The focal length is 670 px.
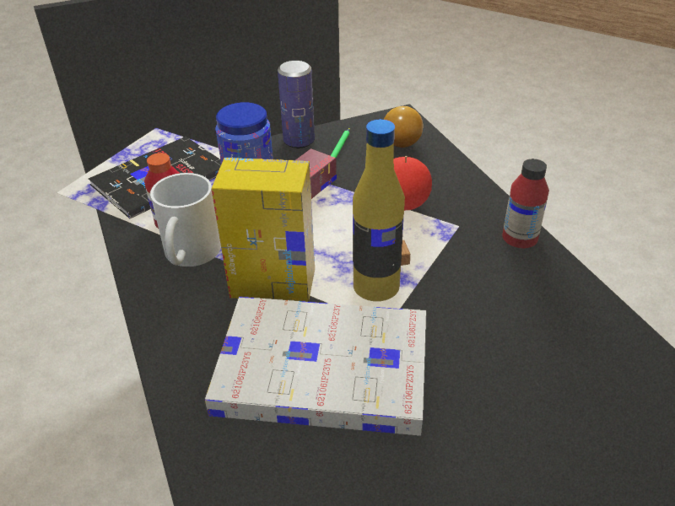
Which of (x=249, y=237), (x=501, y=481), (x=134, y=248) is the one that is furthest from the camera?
(x=134, y=248)

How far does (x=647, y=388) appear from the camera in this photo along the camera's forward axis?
732 mm

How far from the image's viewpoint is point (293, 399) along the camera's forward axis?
69.6 cm

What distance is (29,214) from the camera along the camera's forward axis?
248.8cm

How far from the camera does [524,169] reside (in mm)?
855

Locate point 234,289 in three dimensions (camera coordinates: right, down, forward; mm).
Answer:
(-128, 46, 839)

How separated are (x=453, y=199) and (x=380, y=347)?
0.340 meters

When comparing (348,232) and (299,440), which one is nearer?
(299,440)

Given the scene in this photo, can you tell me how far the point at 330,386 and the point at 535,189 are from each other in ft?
1.228

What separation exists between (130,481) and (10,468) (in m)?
0.312

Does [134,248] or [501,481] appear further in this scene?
[134,248]

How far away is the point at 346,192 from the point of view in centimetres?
102.1

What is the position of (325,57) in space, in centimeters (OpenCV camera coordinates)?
(-2.7, -43.8, 150.7)

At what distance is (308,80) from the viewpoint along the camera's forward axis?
105.0cm

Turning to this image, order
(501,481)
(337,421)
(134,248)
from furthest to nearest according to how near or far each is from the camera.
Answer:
1. (134,248)
2. (337,421)
3. (501,481)

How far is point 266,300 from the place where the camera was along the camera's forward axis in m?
0.807

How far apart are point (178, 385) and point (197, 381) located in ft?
0.067

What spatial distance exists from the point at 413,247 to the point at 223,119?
1.038 feet

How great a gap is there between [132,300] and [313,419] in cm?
30.2

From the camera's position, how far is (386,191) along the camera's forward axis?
743 mm

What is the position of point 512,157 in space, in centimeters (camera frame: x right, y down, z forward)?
(71.0, -38.8, 272.5)

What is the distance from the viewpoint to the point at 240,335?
76.5 centimetres
